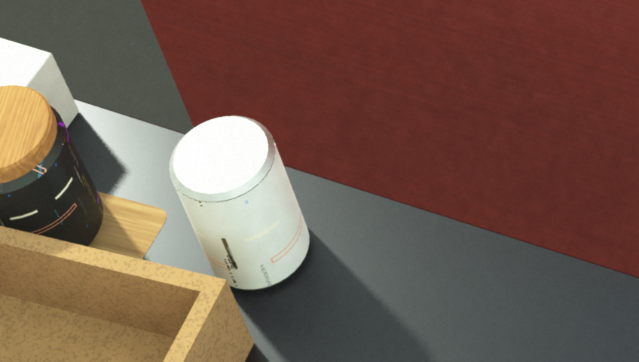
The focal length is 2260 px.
Q1. Which one is closer to the lens, pixel <186, 124> or pixel <62, 237>, in this image?
A1. Pixel <62, 237>

Q2. Which one is closer to the lens, pixel <54, 357> or pixel <361, 79>, in this image?
A2. Pixel <54, 357>

Q3. Which one is closer to the lens, pixel <285, 147> or pixel <187, 210>, in this image?
A3. Pixel <187, 210>

